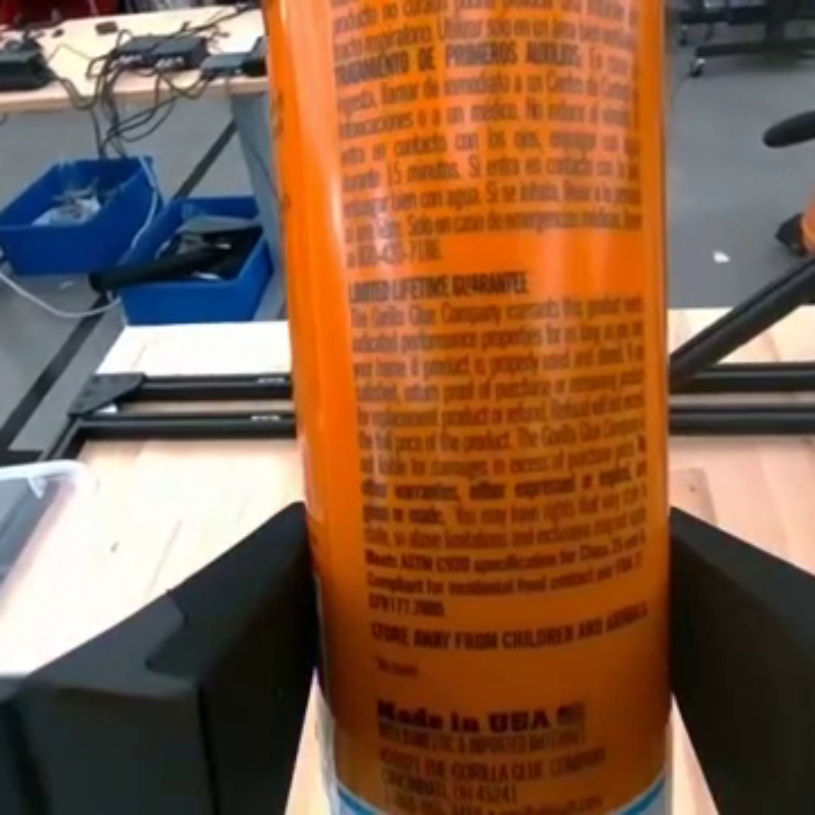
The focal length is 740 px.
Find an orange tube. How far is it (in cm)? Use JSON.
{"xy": [467, 109], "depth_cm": 7.0}
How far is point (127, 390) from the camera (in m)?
0.74
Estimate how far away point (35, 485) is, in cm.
47.5
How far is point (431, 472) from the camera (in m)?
0.08
